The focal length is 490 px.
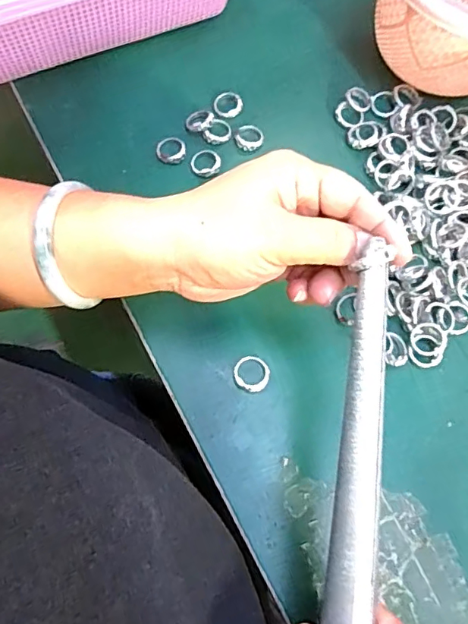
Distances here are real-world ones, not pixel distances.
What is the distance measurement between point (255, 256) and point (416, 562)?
0.20 meters

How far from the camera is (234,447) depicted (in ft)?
0.97

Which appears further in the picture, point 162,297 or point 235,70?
point 235,70

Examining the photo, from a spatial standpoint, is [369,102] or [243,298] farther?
[369,102]

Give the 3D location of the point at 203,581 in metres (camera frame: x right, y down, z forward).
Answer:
(-0.015, 0.127, 0.242)

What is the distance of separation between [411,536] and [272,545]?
7.9 cm

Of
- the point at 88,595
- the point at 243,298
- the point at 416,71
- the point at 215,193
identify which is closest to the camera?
the point at 88,595

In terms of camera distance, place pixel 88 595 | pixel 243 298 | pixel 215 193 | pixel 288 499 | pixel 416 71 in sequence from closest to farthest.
pixel 88 595 < pixel 215 193 < pixel 288 499 < pixel 243 298 < pixel 416 71

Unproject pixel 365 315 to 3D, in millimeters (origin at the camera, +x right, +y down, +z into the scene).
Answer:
(60, 1, 229)

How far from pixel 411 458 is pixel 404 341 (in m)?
0.07

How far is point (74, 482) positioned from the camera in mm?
175

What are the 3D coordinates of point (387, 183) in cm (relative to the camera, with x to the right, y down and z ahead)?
(10.8, -9.2, 34.8)

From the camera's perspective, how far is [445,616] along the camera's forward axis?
0.28 metres

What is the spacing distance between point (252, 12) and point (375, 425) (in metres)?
0.34

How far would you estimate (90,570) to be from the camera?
16.7 centimetres

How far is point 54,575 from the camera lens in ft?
0.52

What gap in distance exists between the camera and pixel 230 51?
1.236 feet

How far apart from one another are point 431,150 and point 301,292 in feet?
0.62

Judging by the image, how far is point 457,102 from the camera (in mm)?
377

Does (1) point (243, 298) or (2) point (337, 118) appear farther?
(2) point (337, 118)

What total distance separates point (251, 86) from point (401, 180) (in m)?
0.13

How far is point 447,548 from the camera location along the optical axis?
289 mm

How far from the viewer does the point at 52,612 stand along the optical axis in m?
0.15
